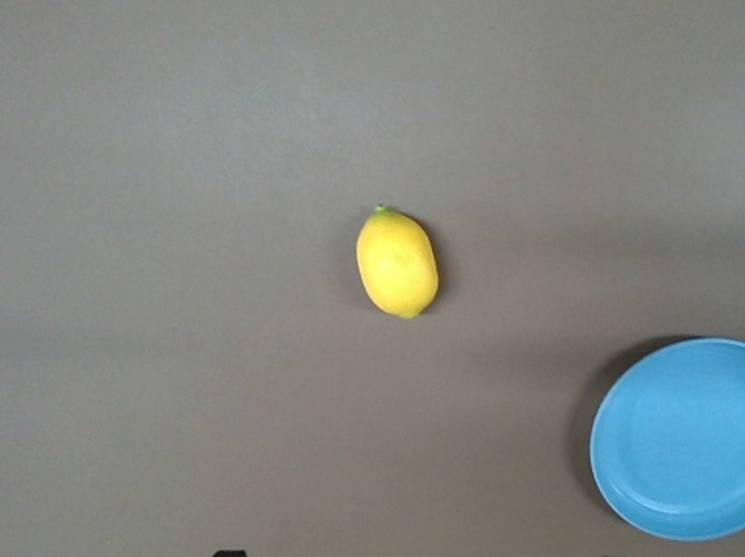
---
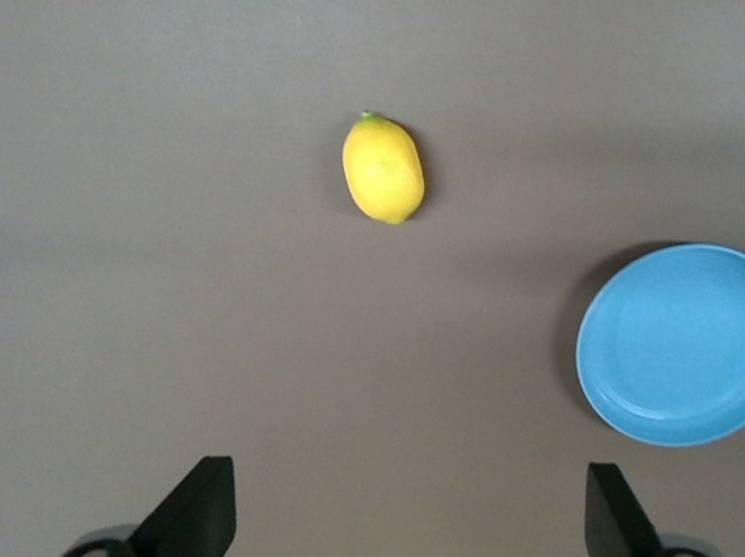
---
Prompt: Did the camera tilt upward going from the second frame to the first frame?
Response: yes

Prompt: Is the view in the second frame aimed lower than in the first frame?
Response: yes

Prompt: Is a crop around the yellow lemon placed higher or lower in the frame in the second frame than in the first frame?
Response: higher

